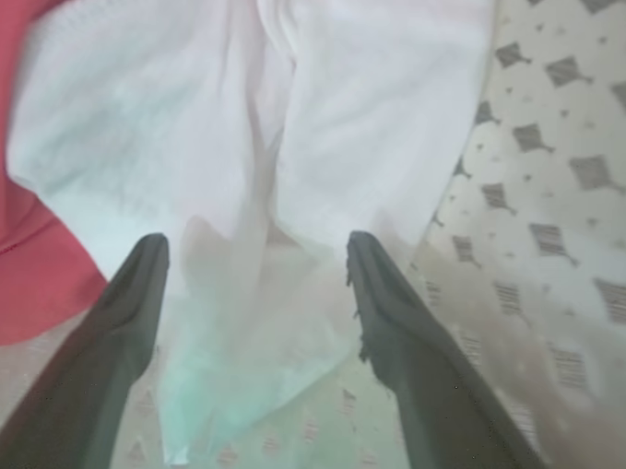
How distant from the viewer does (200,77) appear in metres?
0.12

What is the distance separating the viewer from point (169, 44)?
12.0 centimetres

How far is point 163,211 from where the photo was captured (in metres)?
0.13

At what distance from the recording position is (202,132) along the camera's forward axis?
0.417 ft

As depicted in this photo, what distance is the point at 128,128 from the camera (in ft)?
0.41
